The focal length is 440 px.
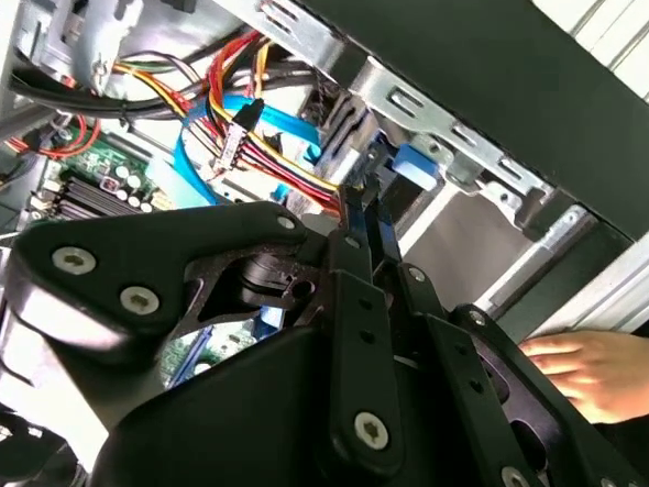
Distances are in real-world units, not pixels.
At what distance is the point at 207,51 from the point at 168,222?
230mm

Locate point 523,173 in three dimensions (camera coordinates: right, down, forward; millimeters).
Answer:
(70, -25, 152)

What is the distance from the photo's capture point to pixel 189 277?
87 mm

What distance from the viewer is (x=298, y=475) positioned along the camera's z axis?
2.43 inches

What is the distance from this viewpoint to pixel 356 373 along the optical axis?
7.4 cm

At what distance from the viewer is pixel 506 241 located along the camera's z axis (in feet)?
0.698

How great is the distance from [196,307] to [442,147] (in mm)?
104

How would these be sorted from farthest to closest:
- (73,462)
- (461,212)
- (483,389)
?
(73,462) → (461,212) → (483,389)

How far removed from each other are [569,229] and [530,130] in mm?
48

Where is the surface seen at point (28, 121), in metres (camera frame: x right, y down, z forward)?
(-0.167, -0.069, 0.245)

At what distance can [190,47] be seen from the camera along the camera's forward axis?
0.282 metres

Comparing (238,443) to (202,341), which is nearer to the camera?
(238,443)

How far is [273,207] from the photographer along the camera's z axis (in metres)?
0.116

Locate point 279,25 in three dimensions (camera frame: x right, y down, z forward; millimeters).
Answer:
(-13, -64, 128)

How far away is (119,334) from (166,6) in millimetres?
267

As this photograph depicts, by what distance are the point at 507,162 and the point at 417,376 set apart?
0.092m

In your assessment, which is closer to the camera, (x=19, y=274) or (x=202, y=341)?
(x=19, y=274)

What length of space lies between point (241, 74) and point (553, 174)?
15.8 centimetres

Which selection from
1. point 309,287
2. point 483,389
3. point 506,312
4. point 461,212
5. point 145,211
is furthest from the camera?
point 145,211

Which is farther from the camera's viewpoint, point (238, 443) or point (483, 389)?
point (483, 389)

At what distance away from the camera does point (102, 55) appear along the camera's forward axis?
0.231 metres

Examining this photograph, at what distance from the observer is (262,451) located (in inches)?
2.47

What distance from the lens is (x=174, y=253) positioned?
0.084 meters
